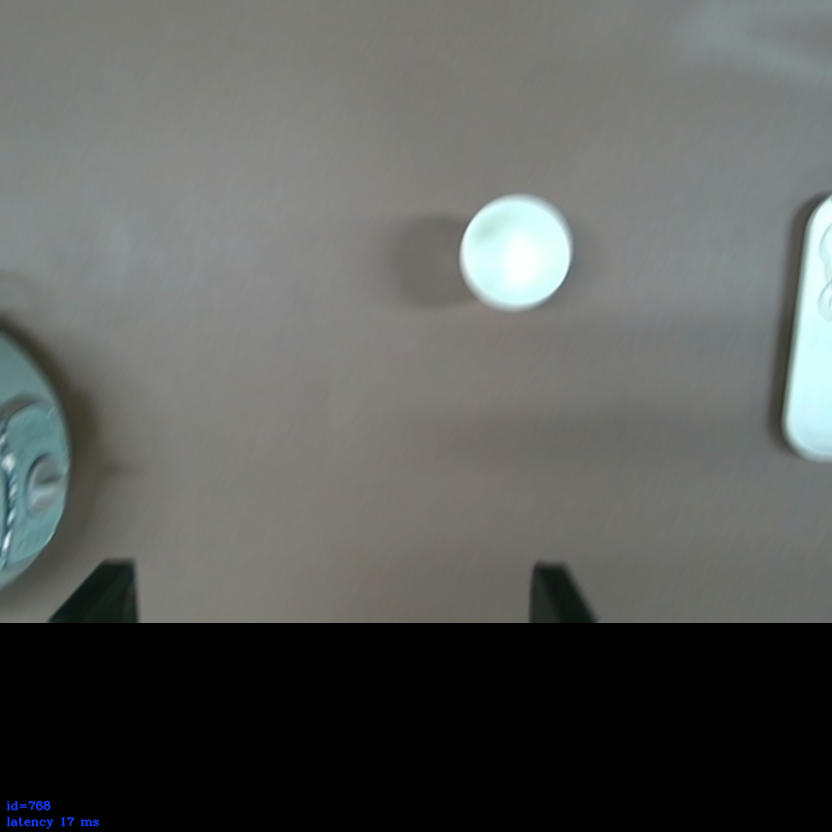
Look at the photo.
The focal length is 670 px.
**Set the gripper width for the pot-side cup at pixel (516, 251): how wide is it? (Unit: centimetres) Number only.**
7.9

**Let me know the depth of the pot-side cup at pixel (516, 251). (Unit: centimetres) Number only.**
48.5

